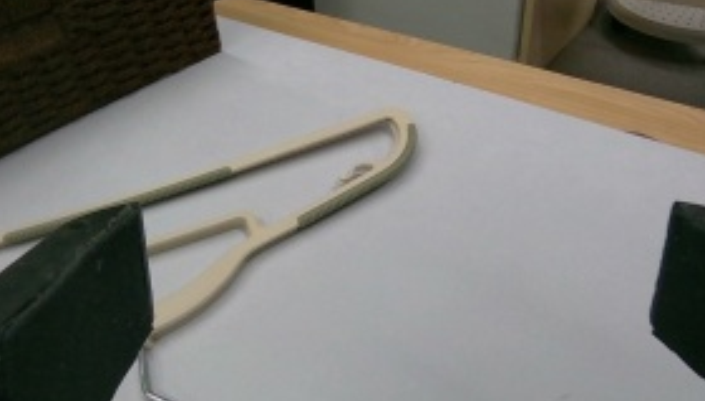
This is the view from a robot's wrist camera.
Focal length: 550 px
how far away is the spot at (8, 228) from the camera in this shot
36.3 centimeters
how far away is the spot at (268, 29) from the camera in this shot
62.5 centimeters
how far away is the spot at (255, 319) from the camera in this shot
29.0 centimeters
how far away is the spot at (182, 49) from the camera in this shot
51.2 centimeters
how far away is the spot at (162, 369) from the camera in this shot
27.1 centimeters
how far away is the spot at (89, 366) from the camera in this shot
7.4 centimeters
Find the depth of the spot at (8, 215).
37.2 centimeters
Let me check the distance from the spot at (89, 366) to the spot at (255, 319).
22.0 centimeters
